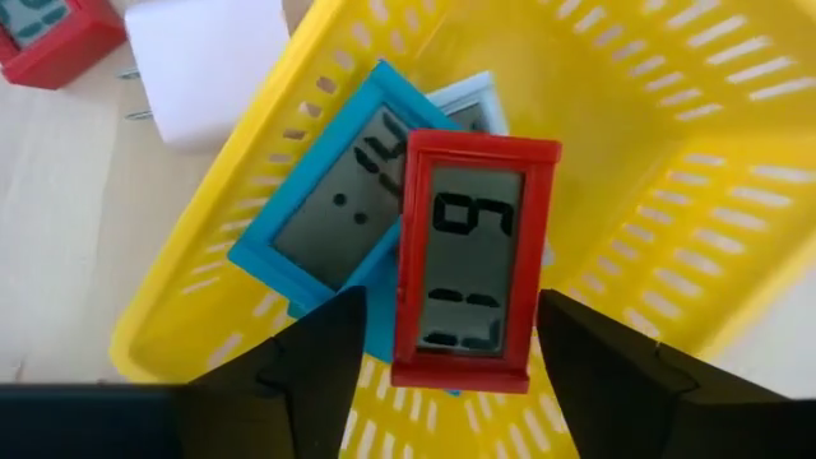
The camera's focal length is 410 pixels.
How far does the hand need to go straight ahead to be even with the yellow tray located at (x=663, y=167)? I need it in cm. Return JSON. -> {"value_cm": 3.8}
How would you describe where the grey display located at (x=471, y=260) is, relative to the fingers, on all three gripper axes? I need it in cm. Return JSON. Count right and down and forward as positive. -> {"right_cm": 0.4, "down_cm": -1.6, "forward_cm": -0.6}
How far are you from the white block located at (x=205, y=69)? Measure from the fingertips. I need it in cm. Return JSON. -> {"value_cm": 9.1}
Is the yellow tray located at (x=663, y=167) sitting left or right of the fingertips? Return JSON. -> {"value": "right"}
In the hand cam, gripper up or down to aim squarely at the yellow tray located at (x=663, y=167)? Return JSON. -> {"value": "up"}
